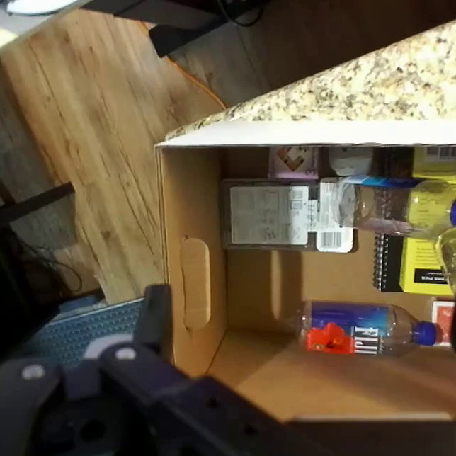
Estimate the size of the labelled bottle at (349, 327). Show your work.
True size ≈ 17.4 cm
Edges: (301, 325), (436, 333)
Apparent size = sqrt((436 - 301)^2 + (333 - 325)^2) = 135 px
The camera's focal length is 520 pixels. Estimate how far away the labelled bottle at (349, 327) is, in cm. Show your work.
Distance = focal length * true size / apparent size = 520 * 17.4 / 135 = 67.0 cm
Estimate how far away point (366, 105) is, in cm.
64.5
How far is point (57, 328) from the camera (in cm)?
187.0
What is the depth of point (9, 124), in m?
1.710
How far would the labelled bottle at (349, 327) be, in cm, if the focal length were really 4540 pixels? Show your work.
Distance = focal length * true size / apparent size = 4540 * 17.4 / 135 = 585.2 cm
